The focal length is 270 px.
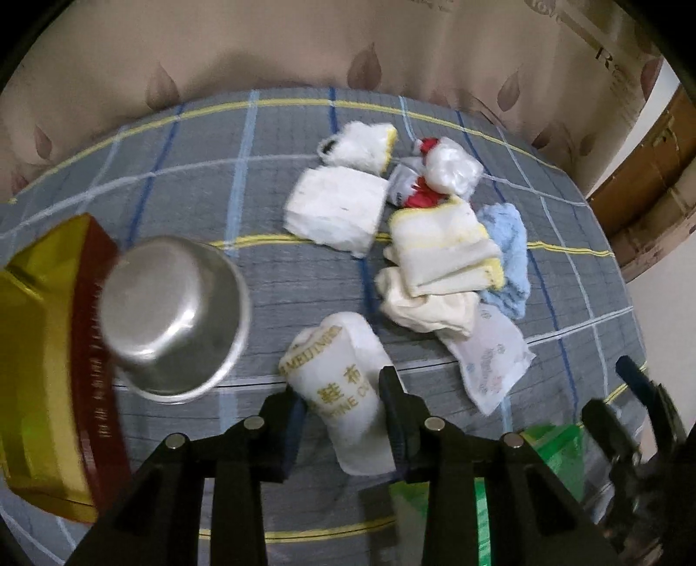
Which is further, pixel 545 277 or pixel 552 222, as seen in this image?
pixel 552 222

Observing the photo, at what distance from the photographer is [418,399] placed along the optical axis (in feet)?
0.296

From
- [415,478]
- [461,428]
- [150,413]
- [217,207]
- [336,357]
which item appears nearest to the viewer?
[415,478]

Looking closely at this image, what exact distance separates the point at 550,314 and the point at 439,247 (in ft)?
0.575

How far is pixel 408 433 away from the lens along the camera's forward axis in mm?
72

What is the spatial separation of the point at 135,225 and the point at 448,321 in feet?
0.901

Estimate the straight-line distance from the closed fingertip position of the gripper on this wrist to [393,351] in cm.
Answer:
6.2

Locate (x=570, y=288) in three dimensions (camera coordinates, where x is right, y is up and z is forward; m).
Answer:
(0.285, 0.014, 0.246)

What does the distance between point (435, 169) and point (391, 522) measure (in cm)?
26.7

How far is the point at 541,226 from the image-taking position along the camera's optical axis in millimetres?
278

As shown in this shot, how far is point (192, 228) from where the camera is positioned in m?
0.196

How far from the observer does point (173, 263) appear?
0.458ft

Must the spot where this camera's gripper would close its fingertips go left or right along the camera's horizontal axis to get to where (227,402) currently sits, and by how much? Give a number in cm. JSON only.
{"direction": "left", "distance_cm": 7.4}

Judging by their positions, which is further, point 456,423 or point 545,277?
point 545,277

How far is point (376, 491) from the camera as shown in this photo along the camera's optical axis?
141 millimetres

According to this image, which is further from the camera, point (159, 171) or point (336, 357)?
point (159, 171)

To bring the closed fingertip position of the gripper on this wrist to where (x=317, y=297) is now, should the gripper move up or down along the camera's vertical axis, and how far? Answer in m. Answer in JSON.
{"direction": "up", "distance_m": 0.036}

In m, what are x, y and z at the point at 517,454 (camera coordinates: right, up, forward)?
(0.051, -0.046, 0.056)

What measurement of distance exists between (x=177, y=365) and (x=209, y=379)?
0.027 metres

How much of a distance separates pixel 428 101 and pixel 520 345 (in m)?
0.380

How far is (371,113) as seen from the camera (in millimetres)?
290

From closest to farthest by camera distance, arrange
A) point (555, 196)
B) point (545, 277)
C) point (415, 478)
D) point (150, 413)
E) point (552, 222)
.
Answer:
1. point (415, 478)
2. point (150, 413)
3. point (545, 277)
4. point (552, 222)
5. point (555, 196)

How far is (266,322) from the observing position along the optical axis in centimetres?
17.6

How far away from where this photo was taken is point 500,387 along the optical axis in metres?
0.167

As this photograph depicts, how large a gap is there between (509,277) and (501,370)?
0.235 feet

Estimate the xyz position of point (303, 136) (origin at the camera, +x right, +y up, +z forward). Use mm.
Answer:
(-44, 184, 259)

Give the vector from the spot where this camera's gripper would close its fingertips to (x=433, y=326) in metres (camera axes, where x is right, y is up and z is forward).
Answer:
(0.054, 0.019, 0.023)
